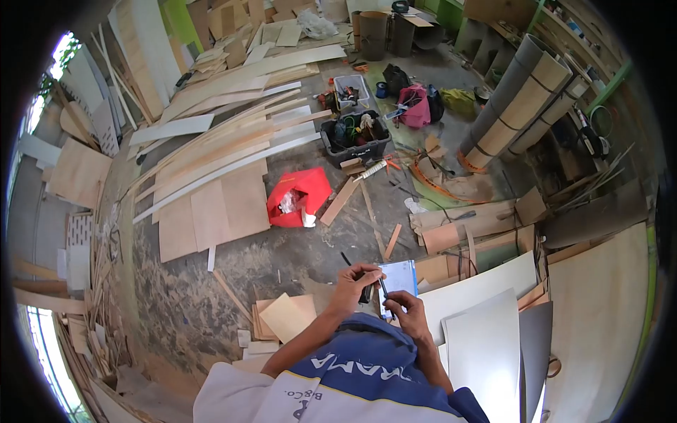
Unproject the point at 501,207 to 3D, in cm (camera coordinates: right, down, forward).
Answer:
(128.6, -13.1, 139.0)

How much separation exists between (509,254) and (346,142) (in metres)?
1.490

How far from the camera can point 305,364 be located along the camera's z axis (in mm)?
295

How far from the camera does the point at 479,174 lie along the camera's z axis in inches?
59.12

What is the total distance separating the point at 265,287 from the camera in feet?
4.616

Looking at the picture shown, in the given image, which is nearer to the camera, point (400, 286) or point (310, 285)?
point (400, 286)

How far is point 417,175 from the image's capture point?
1476mm

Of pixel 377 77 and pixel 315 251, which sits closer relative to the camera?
pixel 315 251

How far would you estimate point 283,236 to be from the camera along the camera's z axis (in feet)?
4.914

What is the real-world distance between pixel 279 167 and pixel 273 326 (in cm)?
115.8

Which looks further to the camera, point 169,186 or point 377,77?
point 377,77

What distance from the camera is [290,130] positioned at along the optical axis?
163.3cm

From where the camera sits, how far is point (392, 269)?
4.247ft

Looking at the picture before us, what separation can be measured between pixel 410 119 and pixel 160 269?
2.454 metres

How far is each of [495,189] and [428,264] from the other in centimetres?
87.8

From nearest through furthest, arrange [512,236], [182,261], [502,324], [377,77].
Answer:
[502,324], [512,236], [182,261], [377,77]

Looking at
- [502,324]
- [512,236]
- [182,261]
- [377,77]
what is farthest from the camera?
[377,77]

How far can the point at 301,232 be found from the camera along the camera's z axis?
149.2 cm

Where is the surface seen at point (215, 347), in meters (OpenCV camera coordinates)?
(-0.951, 0.947, 1.271)

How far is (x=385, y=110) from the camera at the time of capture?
5.589ft

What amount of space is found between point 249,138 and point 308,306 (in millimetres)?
1367

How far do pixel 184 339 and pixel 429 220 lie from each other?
217.8 centimetres

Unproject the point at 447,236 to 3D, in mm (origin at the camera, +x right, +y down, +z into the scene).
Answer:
(757, 87, 1401)
